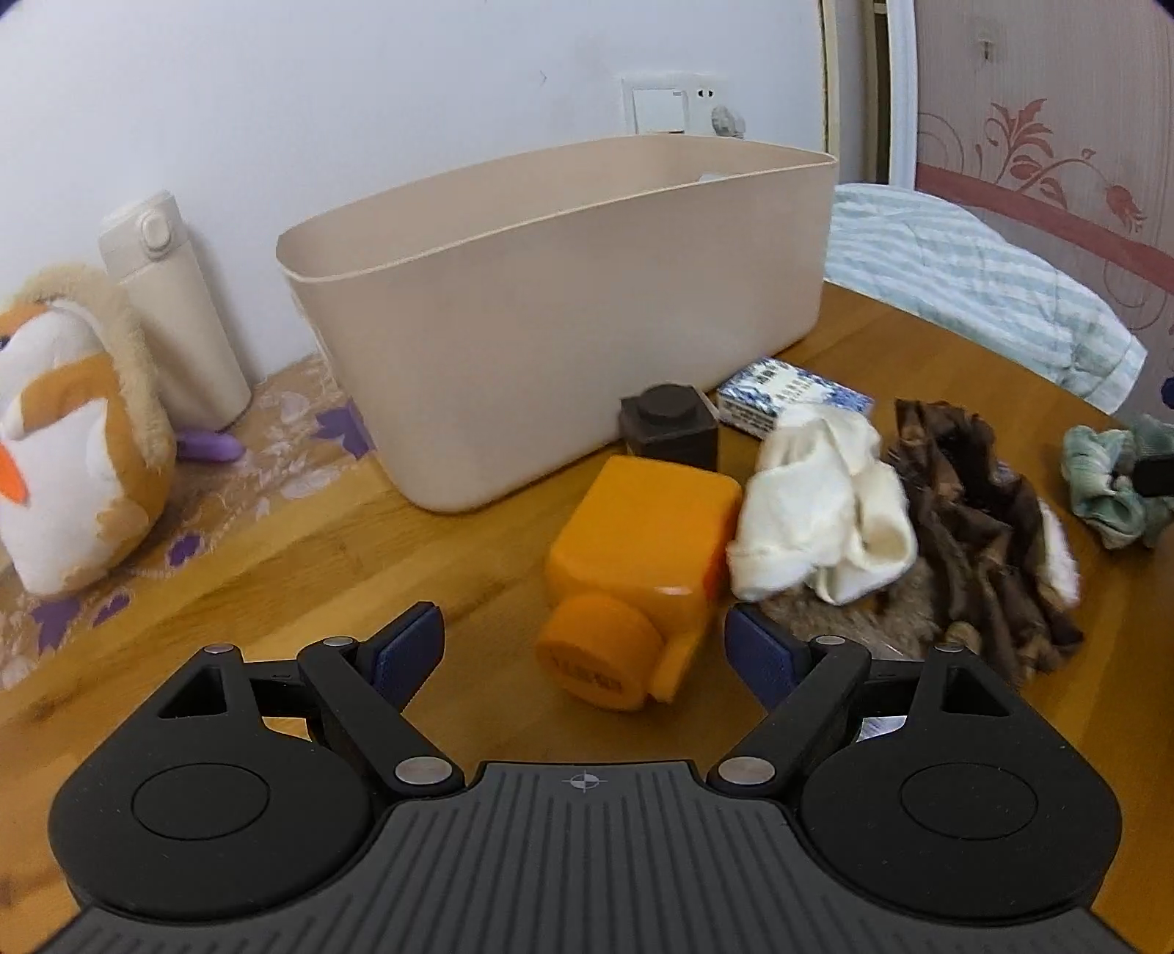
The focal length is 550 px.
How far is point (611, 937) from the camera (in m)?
0.036
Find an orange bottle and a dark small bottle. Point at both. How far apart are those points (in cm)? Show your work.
Orange bottle: pixel (637, 558), depth ≈ 15.3 cm
Dark small bottle: pixel (666, 422), depth ≈ 20.4 cm
Offset in the image plane ≈ 4.7 cm
Depth offset = 20.4 - 15.3 = 5.1 cm
Total distance = √(offset in the image plane² + depth offset²) = √(4.7² + 5.1²) = 6.9 cm
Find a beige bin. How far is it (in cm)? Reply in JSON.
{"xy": [486, 310], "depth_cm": 17.4}
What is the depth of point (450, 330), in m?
0.173
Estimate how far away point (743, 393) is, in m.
0.247
